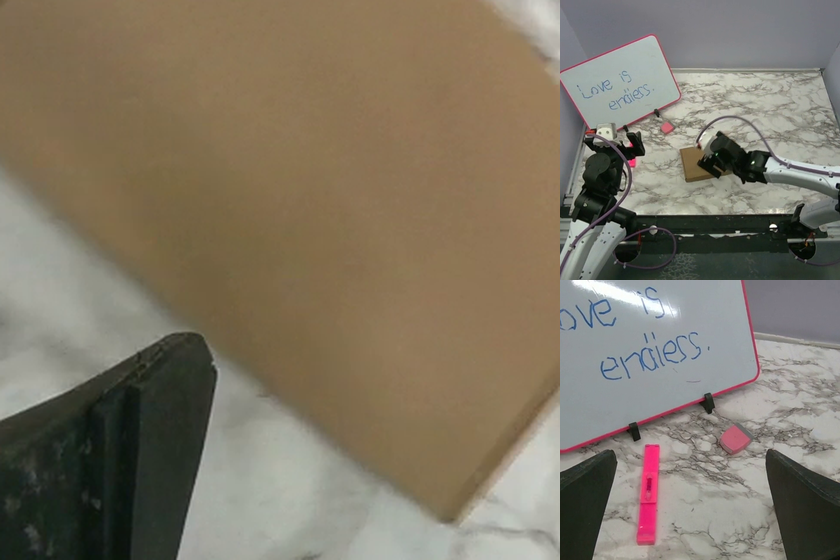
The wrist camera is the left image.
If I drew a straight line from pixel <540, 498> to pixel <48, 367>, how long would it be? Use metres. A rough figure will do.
approximately 0.18 m
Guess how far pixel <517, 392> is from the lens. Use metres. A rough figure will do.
approximately 0.23 m
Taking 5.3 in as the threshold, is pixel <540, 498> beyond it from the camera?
yes
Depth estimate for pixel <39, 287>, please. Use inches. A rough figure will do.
approximately 10 in
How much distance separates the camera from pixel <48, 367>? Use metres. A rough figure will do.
approximately 0.25 m
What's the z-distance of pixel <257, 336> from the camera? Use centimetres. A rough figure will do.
approximately 23 cm
